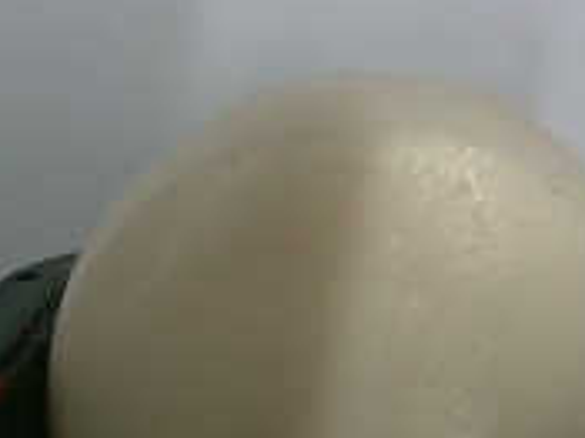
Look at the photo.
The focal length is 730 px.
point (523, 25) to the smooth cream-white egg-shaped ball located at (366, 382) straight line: 8.6 centimeters
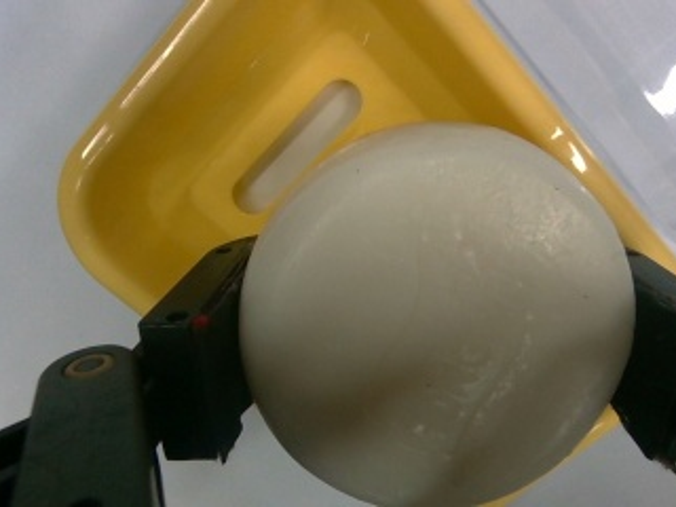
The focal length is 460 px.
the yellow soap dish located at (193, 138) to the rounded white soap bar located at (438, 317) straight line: 7.7 centimeters
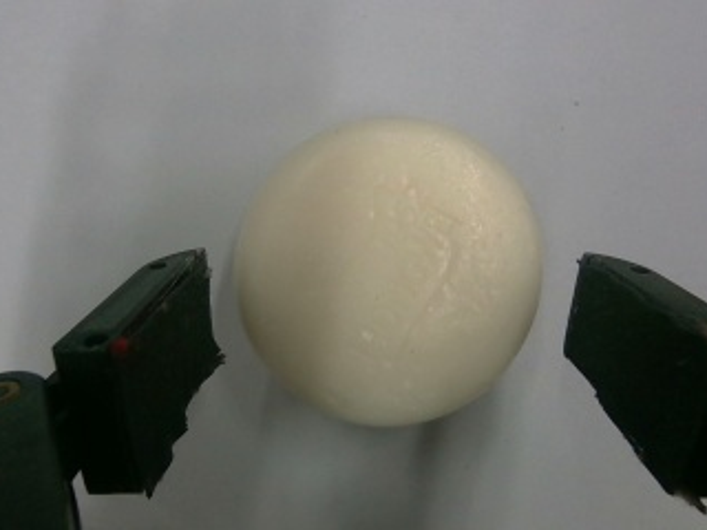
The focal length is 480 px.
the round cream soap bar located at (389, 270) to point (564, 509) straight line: 9.2 centimeters
